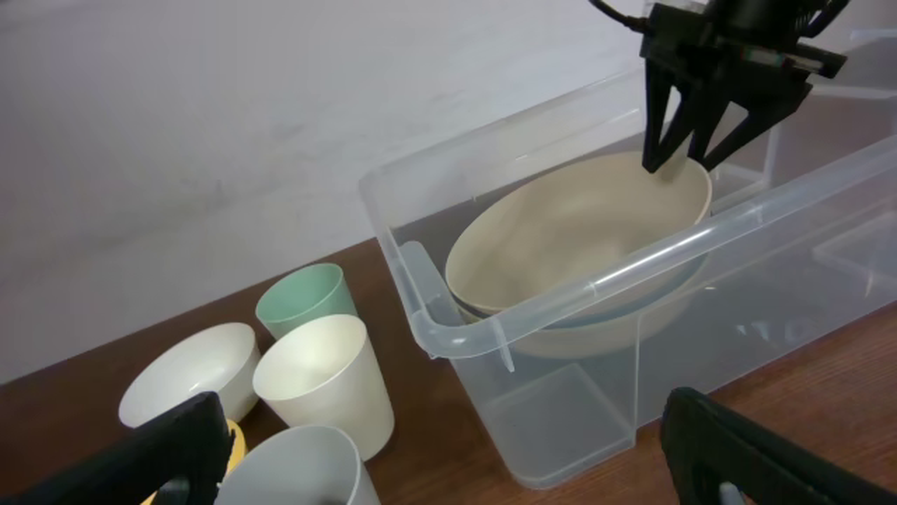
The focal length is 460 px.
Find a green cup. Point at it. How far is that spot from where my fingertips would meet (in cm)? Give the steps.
Where the fingertips would meet: at (445, 414), depth ~ 9.5 cm
Green cup: at (313, 286), depth ~ 40.1 cm
Forward = object depth - fingertip depth = 40.1 - 9.5 = 30.6 cm
Right of the fingertips ~ -12.0 cm
Down from the fingertips ~ -0.5 cm
Total distance = sqrt(forward**2 + right**2 + down**2) = sqrt(30.6**2 + (-12.0)**2 + (-0.5)**2) = 32.9 cm
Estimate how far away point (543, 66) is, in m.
0.595
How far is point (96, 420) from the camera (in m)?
0.455
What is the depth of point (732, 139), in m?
0.305
